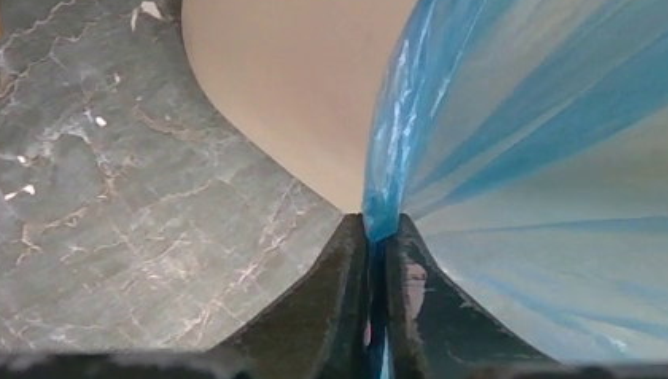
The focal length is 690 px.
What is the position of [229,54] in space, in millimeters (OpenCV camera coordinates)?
(-35, -46, 233)

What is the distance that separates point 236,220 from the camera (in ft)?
0.908

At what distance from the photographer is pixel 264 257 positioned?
0.288m

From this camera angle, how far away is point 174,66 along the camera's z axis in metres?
0.249

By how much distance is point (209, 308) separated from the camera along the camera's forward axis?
27.8cm

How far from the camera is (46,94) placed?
0.227m

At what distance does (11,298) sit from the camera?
236mm

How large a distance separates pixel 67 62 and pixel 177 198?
6.2 centimetres

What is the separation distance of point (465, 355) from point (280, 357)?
21mm

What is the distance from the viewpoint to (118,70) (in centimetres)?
23.8

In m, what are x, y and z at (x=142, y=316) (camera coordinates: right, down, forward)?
(-0.070, 0.046, 0.264)

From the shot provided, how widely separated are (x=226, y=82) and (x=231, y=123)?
0.025 metres

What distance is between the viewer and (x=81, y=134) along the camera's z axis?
23.6cm

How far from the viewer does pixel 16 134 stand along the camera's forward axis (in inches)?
8.86

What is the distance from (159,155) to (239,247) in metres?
0.051

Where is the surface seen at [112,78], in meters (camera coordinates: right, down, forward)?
(-0.075, -0.038, 0.237)

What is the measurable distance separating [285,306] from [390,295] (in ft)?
0.049

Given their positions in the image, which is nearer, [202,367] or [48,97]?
[202,367]
